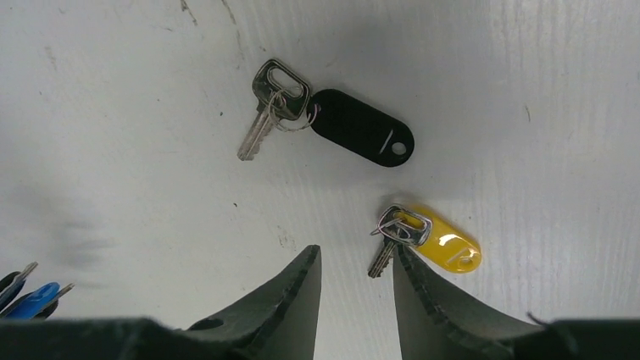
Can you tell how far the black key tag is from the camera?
0.154 m

